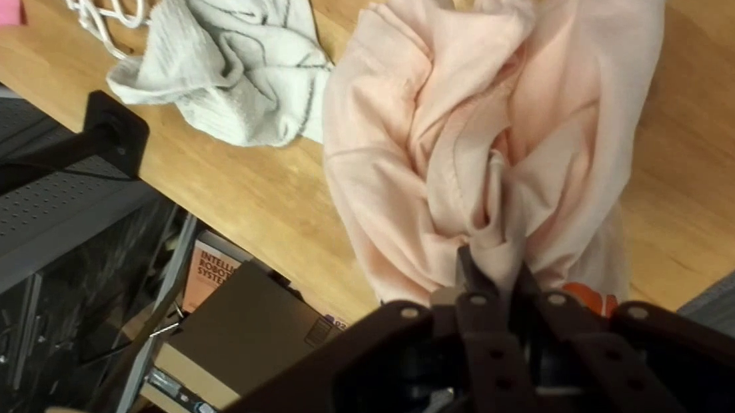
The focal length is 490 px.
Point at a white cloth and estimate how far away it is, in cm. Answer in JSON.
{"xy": [234, 62], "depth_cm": 43.4}
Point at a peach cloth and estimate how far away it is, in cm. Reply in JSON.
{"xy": [444, 179], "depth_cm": 16.3}
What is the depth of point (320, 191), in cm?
52.4
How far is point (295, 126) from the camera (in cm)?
47.0
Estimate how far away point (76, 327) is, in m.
1.544
